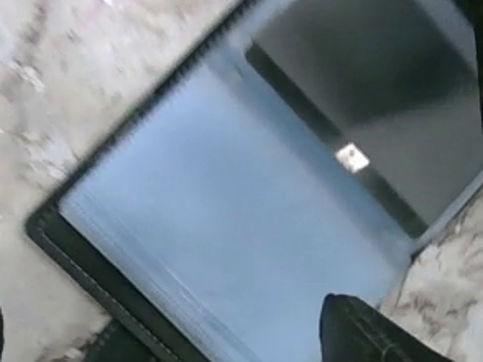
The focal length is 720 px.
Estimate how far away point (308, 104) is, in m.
0.22
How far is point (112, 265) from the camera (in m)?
0.22
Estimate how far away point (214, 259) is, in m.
0.23
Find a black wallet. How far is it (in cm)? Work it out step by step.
Position in the image: (335, 56)
Edge pixels: (173, 70), (395, 288)
Span in the image = √((395 − 173)² + (288 − 70)²) = 311 px
Real span ≈ 10.4 cm
Depth = focal length × real span ÷ span in the image = 720 × 10.4 ÷ 311 = 24.1 cm
